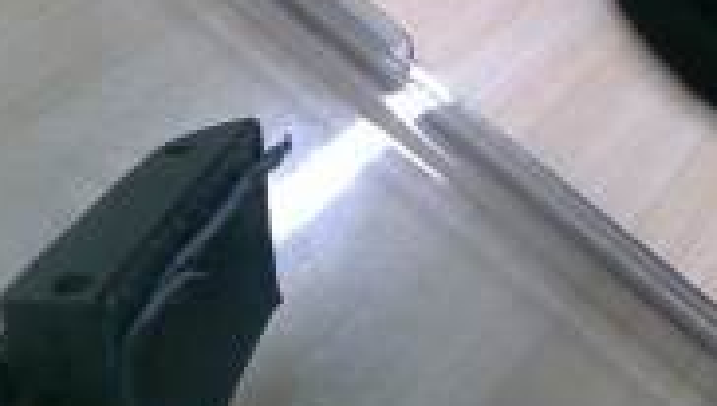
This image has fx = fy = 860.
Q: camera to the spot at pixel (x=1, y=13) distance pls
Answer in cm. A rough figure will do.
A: About 15 centimeters.
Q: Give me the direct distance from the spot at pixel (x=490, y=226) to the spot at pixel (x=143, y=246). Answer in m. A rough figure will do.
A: Somewhere around 0.08 meters.
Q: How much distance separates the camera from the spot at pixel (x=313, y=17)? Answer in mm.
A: The depth is 155 millimeters.
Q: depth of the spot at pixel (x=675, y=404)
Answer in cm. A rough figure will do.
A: 13 centimeters from the camera.
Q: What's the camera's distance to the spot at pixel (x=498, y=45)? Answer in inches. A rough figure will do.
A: Its depth is about 6 inches.
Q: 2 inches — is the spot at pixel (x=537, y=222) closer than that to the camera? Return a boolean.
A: false
